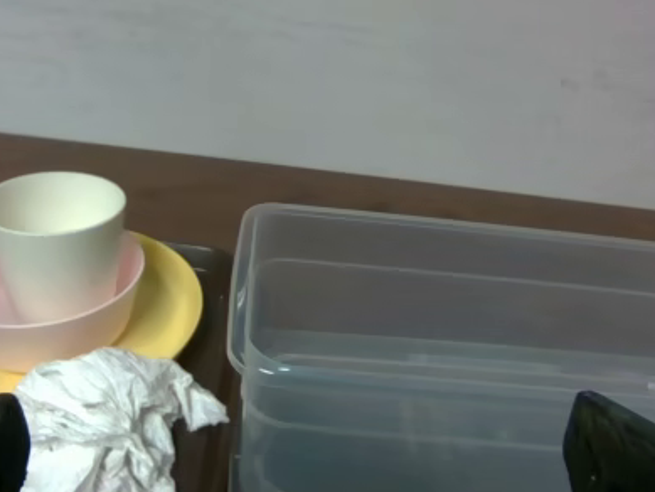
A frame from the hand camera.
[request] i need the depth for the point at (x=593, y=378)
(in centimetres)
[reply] 37.2 cm
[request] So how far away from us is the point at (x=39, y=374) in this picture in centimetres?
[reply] 24.5 cm
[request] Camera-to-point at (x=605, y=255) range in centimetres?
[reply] 33.5 cm
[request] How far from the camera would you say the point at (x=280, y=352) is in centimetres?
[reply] 34.3 cm
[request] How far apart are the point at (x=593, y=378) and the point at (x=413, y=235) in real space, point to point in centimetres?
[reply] 16.5 cm
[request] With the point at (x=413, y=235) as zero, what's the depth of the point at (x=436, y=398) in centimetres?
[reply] -11.1 cm
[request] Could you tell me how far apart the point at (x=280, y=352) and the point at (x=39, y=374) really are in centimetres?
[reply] 14.3 cm
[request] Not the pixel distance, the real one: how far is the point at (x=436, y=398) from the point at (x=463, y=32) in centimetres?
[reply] 44.4 cm
